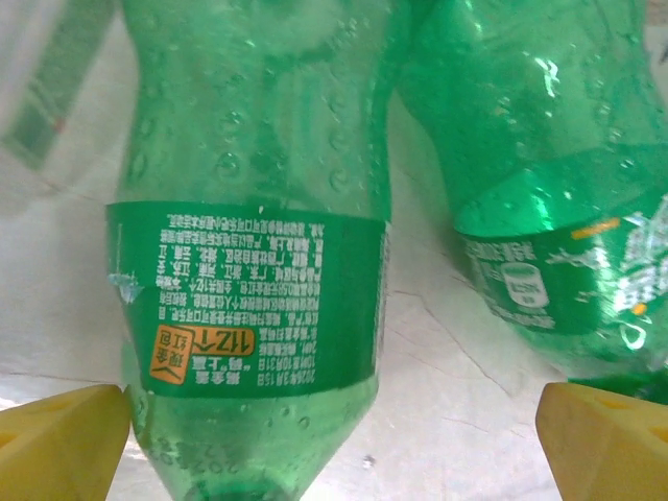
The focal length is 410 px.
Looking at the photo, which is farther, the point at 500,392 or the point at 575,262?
the point at 500,392

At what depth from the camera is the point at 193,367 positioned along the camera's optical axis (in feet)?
0.23

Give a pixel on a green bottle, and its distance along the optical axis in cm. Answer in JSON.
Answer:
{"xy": [251, 261], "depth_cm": 6.8}

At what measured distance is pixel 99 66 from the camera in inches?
4.29

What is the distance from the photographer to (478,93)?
0.10 meters

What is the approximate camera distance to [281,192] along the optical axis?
2.82 inches

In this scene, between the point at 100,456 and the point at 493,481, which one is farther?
the point at 493,481

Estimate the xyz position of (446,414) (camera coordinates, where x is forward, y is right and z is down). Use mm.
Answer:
(150, 44, 60)

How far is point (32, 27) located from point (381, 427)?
15.5 centimetres

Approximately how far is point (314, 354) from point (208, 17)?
6.3 cm

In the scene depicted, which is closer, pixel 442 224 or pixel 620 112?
pixel 620 112

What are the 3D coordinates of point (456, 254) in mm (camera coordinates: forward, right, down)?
(149, 47, 1)

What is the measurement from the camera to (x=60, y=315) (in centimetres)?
10.9

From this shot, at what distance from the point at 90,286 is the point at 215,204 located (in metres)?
0.07

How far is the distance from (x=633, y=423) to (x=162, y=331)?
0.08 meters

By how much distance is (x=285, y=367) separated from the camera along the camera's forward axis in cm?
7.1

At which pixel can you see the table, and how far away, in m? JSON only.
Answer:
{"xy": [438, 397], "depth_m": 0.149}

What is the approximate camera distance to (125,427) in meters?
0.09

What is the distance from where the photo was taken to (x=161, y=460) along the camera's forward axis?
76 millimetres
